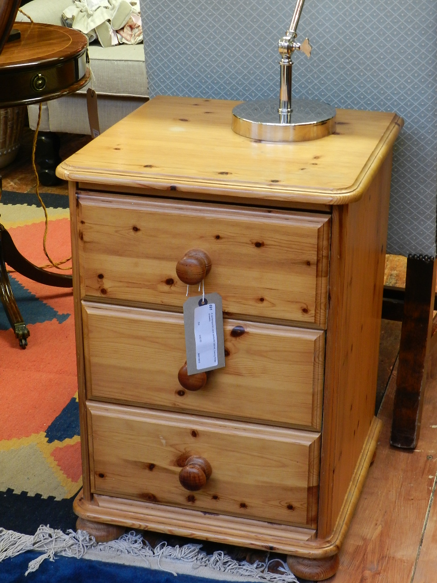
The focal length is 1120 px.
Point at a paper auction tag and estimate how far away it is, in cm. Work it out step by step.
Location: (204, 333)
Opposite edges: (204, 370), (205, 294)
Span in pixels = sqrt((205 - 204)**2 + (370 - 294)**2) = 76 px
Physical span ~ 11.2 cm
Distance from the camera = focal length * physical span / span in pixels = 1120 * 11.2 / 76 = 165.1 cm
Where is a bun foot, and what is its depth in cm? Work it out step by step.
Location: (100, 530)
Opposite edges: (76, 524), (121, 534)
Span in pixels = sqrt((121 - 76)**2 + (534 - 524)**2) = 46 px
Physical span ~ 7.7 cm
Distance from the camera = focal length * physical span / span in pixels = 1120 * 7.7 / 46 = 187.5 cm
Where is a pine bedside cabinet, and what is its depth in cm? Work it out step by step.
Location: (274, 328)
Opposite edges: (228, 104), (232, 541)
Span in pixels = sqrt((232 - 228)**2 + (541 - 104)**2) = 437 px
Physical span ~ 66.0 cm
Distance from the camera = focal length * physical span / span in pixels = 1120 * 66.0 / 437 = 169.2 cm
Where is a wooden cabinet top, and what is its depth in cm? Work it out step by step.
Location: (232, 156)
Opposite edges: (64, 161), (388, 154)
Span in pixels = sqrt((388 - 64)**2 + (161 - 154)**2) = 324 px
Physical span ~ 47.9 cm
Distance from the camera = focal length * physical span / span in pixels = 1120 * 47.9 / 324 = 165.6 cm
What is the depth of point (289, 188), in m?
1.55
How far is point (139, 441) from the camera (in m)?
1.77
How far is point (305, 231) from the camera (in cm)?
156.8
